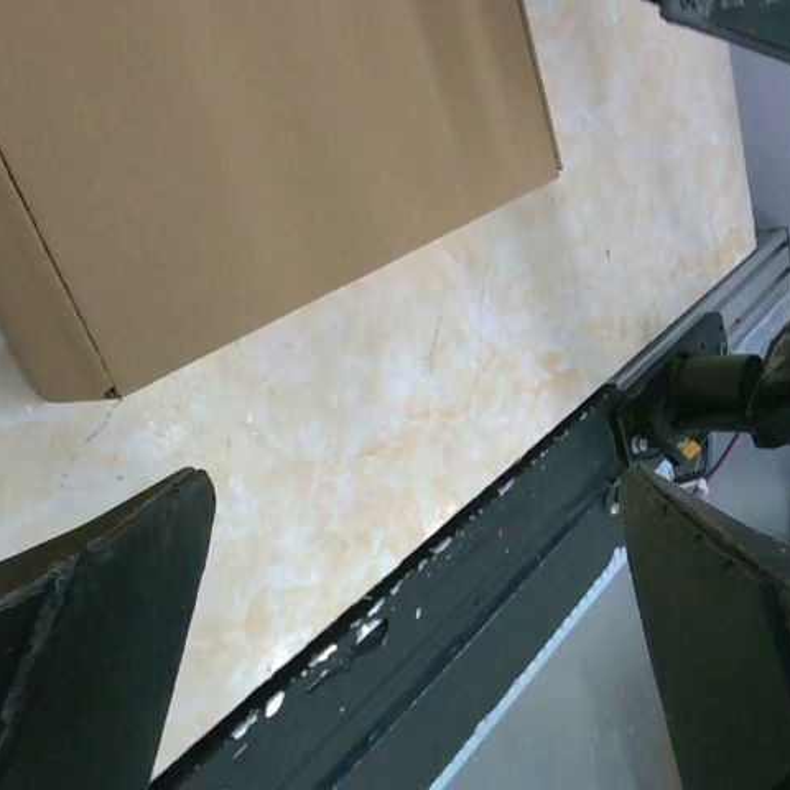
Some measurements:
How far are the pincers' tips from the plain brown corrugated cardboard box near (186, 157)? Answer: Estimated at 13.8cm.
